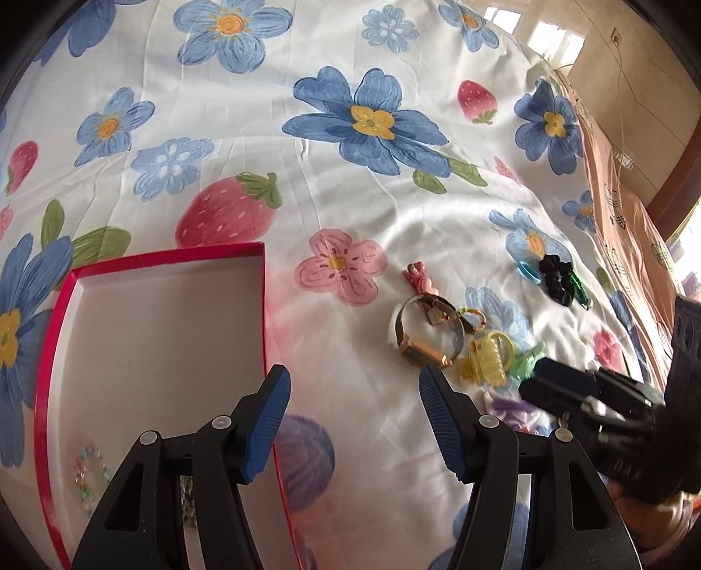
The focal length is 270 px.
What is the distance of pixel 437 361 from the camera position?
18.0 cm

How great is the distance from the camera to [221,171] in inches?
9.90

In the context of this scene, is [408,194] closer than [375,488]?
No

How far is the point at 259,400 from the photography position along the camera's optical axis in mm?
88

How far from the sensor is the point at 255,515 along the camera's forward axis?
0.110 metres

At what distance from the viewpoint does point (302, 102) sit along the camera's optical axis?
32.4cm

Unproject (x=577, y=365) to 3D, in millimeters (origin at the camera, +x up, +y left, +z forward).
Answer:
(-73, -246, 216)

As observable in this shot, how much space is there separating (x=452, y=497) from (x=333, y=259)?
7.97 inches

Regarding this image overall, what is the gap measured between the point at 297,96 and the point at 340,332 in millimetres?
363

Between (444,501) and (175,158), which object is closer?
(444,501)

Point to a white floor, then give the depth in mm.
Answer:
[153, 316], 165 mm

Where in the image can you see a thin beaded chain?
(89, 475)

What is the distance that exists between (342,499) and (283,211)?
23.3 cm

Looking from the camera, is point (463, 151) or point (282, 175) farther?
point (463, 151)

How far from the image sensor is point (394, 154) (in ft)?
1.117

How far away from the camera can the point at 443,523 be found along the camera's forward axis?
4.71 inches

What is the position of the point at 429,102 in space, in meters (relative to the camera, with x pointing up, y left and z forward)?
(0.369, -0.141, 0.393)

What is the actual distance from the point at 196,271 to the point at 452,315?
21.1 centimetres

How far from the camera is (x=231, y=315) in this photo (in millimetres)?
178
